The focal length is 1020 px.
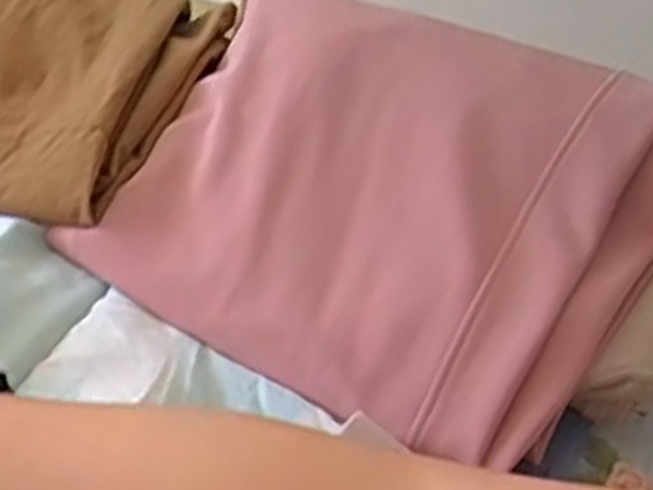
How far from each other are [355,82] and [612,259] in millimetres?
174

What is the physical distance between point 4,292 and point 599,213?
0.314 m

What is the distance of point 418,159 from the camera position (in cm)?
55.1

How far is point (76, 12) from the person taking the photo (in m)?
0.691

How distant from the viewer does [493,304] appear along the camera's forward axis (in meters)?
0.496

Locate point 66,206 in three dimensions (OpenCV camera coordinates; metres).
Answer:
(-0.146, -0.021, 0.572)

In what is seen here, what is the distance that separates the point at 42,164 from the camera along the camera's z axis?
1.931 ft

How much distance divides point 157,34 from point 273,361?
0.872 feet

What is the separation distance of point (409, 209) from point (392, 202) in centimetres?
1.1

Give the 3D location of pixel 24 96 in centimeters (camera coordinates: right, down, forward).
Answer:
(-19.5, -9.5, 66.3)

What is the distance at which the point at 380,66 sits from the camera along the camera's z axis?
0.580m

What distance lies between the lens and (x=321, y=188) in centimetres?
56.4

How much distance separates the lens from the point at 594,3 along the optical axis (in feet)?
5.013

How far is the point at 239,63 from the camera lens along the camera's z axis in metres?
0.624

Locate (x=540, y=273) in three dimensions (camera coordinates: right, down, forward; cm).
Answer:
(10.6, 1.5, 50.4)

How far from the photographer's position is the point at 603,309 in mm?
516

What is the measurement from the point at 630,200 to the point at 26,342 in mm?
321

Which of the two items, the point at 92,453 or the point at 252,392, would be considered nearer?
the point at 92,453

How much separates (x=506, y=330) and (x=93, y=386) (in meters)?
0.206
